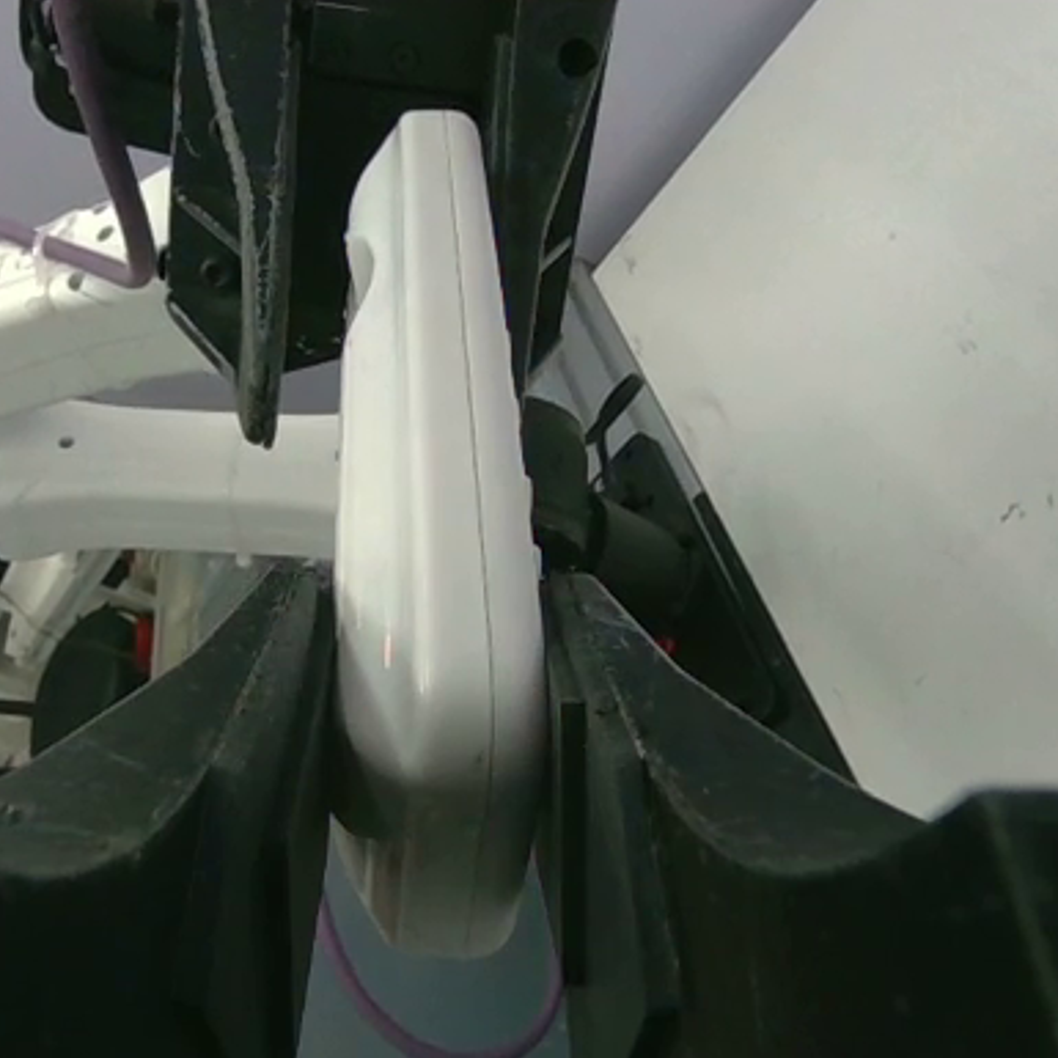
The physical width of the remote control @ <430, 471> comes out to 2.3 centimeters.
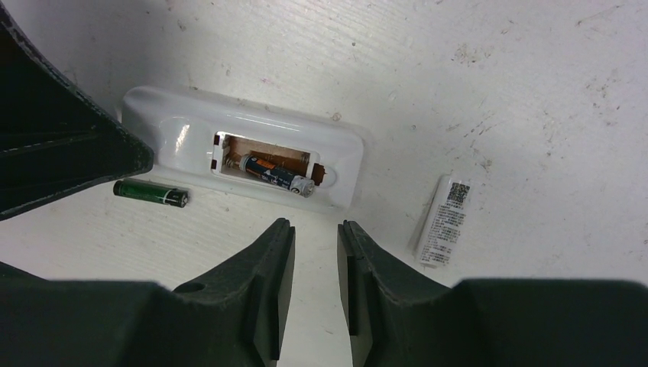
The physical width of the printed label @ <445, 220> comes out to 2.1 centimeters.
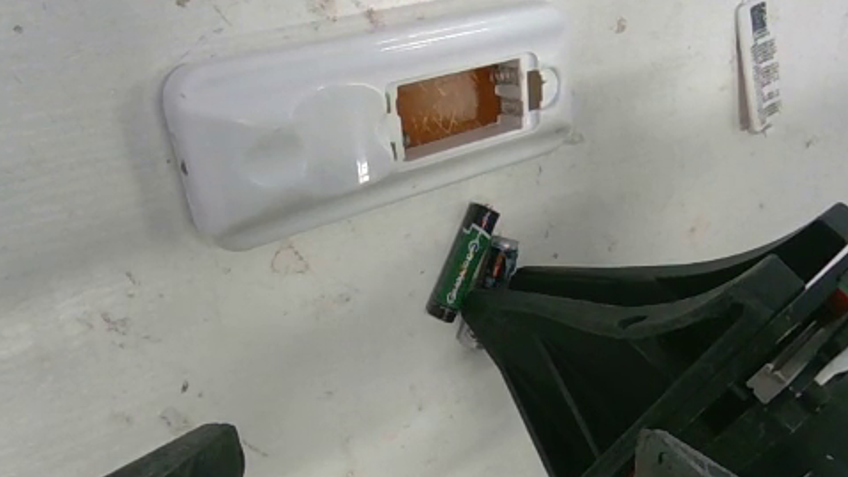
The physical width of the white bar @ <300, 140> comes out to 4.8 centimeters.
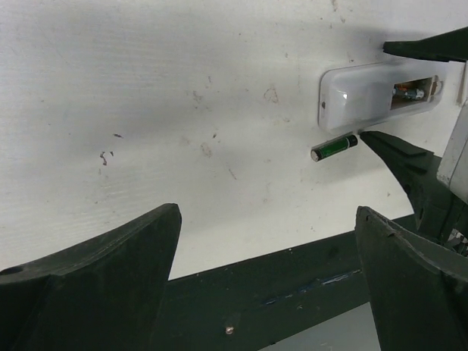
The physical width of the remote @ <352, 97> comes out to 4.7 centimeters.
